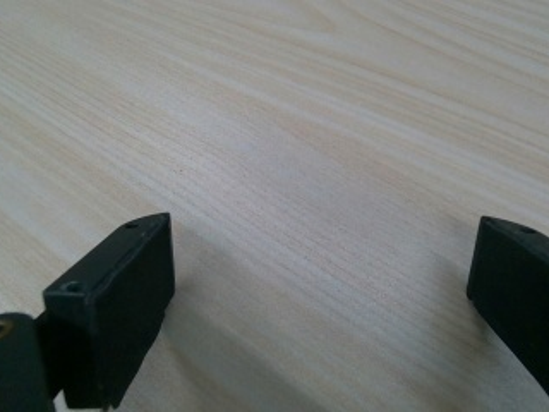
1. Taking depth into account, what's the distance between the point at (249, 50) and the table at (333, 129)?
Approx. 5.2 centimeters.
2. Taking depth into account, what's the distance between the point at (273, 381) and the point at (19, 78)?
Approx. 14.5 centimeters.
3. Taking depth into account, what's the distance between the point at (515, 270) and the point at (496, 155)?
Approx. 6.5 centimeters.
4. Taking depth into account, what's the distance between the point at (313, 96) and the point at (35, 270)?
Approx. 10.6 centimeters.
5. Looking at this photo, what's the depth of the table at (333, 129)?
Approx. 13.0 centimeters.
6. If I'm looking through this camera, how far away is the point at (249, 50)?
Approx. 15.1 centimeters.
